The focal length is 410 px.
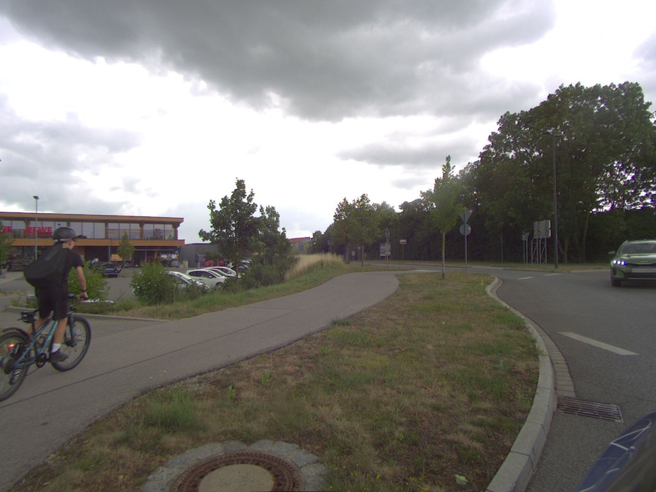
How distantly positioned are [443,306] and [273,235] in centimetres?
2629

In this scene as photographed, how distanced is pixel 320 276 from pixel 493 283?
25.6ft

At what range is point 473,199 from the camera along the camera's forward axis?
191ft

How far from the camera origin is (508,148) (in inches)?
1700

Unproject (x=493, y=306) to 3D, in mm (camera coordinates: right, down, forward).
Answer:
(3545, 1257, 9105)

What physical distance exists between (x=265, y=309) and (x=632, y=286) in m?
11.9

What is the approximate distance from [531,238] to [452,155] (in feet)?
97.9

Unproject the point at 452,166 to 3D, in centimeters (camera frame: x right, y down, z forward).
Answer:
(547, -341, 1856)

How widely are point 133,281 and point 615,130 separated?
132ft

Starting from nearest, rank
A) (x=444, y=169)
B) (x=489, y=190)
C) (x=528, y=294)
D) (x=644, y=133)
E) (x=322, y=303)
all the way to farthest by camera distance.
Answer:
(x=322, y=303) → (x=528, y=294) → (x=444, y=169) → (x=644, y=133) → (x=489, y=190)

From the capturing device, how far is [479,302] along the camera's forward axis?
9718 millimetres

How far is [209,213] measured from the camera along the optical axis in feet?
69.0

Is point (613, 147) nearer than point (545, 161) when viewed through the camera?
Yes

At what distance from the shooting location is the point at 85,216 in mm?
60185

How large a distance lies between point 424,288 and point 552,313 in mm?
4592

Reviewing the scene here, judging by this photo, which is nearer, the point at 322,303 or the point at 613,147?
the point at 322,303

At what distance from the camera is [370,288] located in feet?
46.0

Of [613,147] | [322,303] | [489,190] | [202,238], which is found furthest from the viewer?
[489,190]

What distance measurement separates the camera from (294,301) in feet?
35.1

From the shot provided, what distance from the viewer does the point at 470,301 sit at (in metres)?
10.0

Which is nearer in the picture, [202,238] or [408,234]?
[202,238]

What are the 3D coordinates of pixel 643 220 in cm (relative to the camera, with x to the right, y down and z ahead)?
(2787, -219, 3841)

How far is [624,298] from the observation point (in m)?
11.0
